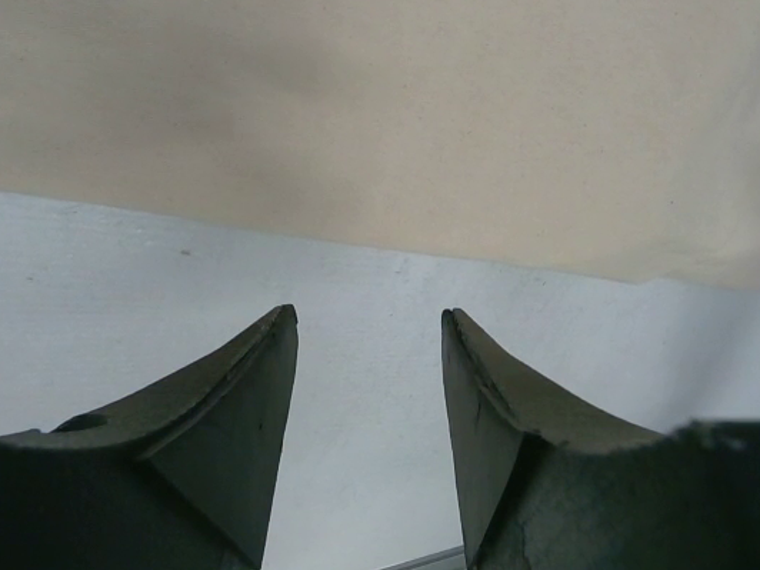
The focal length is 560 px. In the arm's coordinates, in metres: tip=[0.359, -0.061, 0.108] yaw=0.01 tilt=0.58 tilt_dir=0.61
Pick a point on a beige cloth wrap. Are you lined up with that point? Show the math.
Beige cloth wrap: at (365, 76)
Going straight down, the gripper lands at: (267, 185)
Offset right in the image ≈ 0.041 m
Offset up in the image ≈ 0.037 m
Image right, in the arm's axes = (cos(yaw), sin(yaw)) = (cos(0.01), sin(0.01)) = (1.000, 0.010)
Image up, in the arm's axes = (-sin(yaw), cos(yaw)) = (-0.010, 1.000)
Move = offset right × image right + offset up × image up = 0.041 × (1.000, 0.010) + 0.037 × (-0.010, 1.000) = (0.041, 0.037) m
Goal = tip + move = (0.359, -0.061) + (0.041, 0.037) = (0.400, -0.024) m
Distance to move = √(0.041² + 0.037²) = 0.055 m
Lined up (within 0.02 m)? 0.055 ≥ 0.02, so no
